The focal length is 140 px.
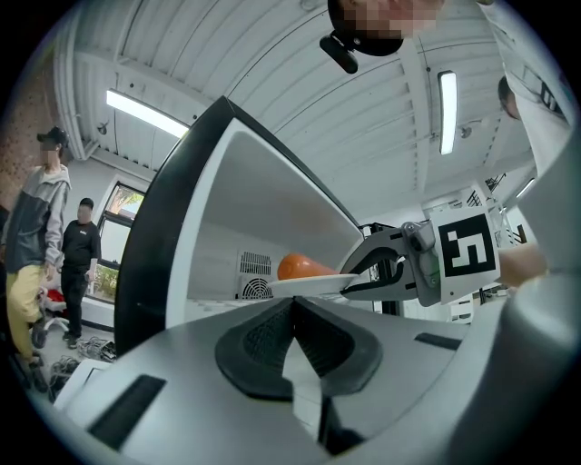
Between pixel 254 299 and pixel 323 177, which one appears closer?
pixel 254 299

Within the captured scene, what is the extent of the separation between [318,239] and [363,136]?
73.77 inches

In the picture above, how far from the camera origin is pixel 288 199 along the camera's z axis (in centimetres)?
18.8

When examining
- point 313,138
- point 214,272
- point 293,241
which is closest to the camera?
point 214,272

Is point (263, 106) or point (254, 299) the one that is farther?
point (263, 106)

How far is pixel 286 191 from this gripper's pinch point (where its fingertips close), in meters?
0.12

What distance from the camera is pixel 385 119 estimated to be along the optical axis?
116.8 centimetres

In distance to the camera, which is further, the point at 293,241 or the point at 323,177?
the point at 323,177

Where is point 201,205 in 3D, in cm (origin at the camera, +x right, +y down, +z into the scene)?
(-4.6, -1.3, 6.2)

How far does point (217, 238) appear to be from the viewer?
24.9 cm

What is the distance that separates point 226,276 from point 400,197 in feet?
11.71

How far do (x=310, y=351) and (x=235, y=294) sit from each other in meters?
0.21

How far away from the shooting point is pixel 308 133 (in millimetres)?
1470

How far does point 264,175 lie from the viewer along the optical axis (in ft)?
0.48

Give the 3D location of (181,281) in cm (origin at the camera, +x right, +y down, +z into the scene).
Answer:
(-4.6, 2.1, 4.6)

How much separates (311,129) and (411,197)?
2.77 metres

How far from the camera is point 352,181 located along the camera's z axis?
7.388ft

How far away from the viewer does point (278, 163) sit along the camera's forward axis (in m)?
0.13

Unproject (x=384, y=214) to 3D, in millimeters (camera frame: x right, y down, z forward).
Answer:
(2374, -428, 3114)

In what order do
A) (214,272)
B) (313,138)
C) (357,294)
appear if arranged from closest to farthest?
(357,294)
(214,272)
(313,138)

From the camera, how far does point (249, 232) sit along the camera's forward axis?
0.29m

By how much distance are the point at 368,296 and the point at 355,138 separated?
1989 millimetres

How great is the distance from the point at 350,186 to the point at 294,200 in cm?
258.8

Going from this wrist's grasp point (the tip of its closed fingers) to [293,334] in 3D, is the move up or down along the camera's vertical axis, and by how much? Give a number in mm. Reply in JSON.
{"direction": "down", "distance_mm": 32}

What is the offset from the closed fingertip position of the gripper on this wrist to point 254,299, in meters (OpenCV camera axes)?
(-0.088, 0.093, 0.163)

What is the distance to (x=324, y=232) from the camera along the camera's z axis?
29.9 cm

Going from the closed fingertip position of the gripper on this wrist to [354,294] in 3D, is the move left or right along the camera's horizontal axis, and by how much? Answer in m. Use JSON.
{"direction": "right", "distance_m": 0.074}
